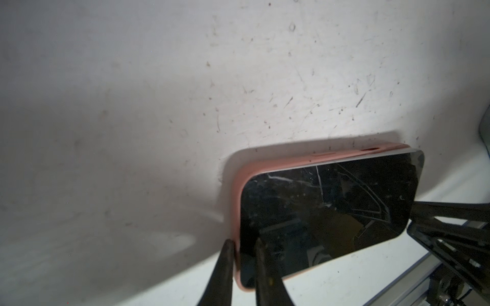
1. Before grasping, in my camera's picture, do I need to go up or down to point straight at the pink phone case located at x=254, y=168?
up
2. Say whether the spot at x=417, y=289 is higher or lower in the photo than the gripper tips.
lower
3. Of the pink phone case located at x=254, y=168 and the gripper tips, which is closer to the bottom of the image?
the gripper tips
